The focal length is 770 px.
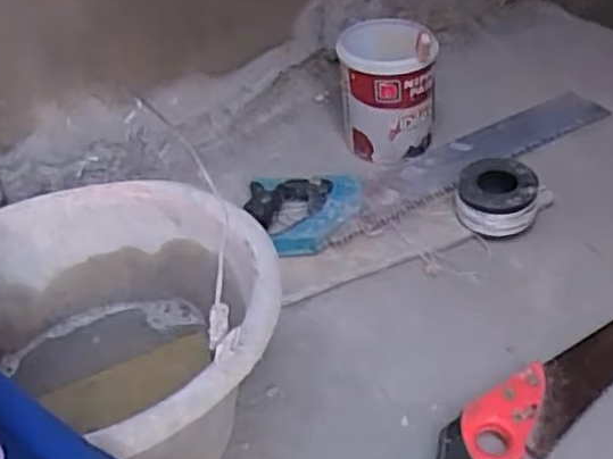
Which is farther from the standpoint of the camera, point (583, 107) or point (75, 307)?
point (583, 107)

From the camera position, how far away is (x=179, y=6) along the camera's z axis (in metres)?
0.788

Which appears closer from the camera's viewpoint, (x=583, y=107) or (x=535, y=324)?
(x=535, y=324)

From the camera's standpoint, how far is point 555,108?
96.0cm

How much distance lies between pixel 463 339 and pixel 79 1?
1.548 ft

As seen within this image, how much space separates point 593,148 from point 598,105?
96 millimetres

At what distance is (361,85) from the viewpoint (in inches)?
32.80

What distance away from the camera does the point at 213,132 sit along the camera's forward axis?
0.915 meters

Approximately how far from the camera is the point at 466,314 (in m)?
0.700

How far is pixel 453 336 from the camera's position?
0.680 m

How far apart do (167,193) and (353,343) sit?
0.209m

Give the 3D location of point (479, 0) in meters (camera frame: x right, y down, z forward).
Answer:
(0.262, -0.347, 1.120)

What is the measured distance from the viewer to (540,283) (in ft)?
2.346

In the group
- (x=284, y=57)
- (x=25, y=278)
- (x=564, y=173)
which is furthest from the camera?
(x=284, y=57)

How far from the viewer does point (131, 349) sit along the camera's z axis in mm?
630

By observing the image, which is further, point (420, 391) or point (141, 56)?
point (141, 56)

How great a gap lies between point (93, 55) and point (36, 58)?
5.1cm

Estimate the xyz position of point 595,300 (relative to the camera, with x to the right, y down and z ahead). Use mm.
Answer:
(266, 66, 683)

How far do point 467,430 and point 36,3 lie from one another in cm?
53.4

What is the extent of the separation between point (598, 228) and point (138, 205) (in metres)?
0.453

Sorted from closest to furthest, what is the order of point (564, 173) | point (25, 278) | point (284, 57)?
point (25, 278)
point (564, 173)
point (284, 57)

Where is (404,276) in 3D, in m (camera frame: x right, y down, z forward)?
(0.096, 0.045, 0.743)

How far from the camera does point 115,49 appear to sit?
785 mm
